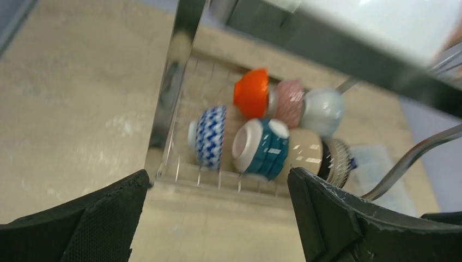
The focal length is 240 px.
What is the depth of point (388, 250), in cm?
6.1
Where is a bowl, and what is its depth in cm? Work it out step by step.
Position in the image: (206, 132)
Opposite edges: (202, 166), (208, 108)
Size in the image = sqrt((208 - 202)^2 + (166 - 108)^2) = 58 px
True size: about 9.2 cm
Distance from the camera = focal length * true size / size in the image = 240 * 9.2 / 58 = 38.1 cm
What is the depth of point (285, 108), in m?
0.454
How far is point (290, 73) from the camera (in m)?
0.688
